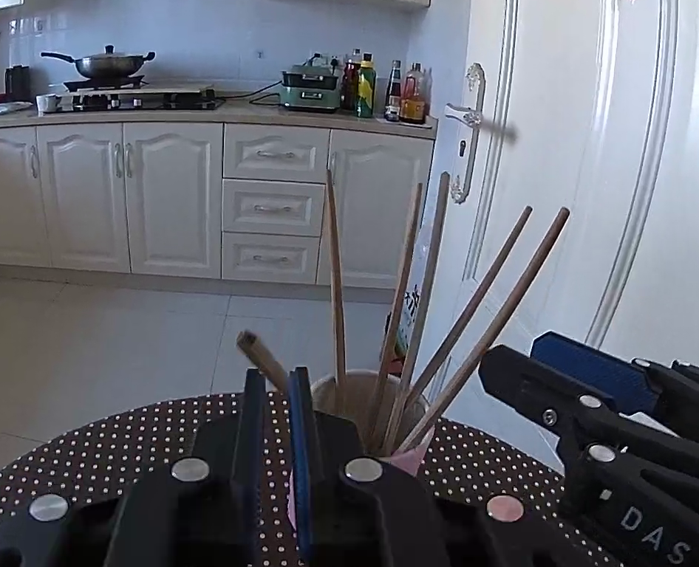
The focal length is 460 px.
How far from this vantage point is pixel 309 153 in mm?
1611

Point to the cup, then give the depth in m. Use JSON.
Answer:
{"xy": [359, 401], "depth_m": 0.274}

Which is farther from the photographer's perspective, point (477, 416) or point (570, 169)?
point (477, 416)

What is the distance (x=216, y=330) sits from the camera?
61.98 inches

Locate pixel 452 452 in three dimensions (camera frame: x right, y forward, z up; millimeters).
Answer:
(92, 371, -144)

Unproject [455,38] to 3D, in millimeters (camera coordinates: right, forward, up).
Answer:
(397, 1403, 836)

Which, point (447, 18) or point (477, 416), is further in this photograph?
point (447, 18)

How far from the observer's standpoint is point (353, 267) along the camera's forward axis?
1.859m

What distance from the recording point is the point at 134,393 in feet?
3.999

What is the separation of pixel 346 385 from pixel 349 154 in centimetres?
145.1

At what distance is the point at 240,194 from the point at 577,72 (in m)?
1.368

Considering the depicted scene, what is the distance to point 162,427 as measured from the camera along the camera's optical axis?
0.343m

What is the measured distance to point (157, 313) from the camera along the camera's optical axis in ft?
5.285

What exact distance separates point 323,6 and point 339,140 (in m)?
0.727

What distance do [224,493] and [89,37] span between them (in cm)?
228.7

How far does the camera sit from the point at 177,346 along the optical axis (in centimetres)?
145.4

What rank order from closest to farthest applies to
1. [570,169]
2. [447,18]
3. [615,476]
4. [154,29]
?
[615,476], [570,169], [447,18], [154,29]

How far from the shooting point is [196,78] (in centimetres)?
184.2
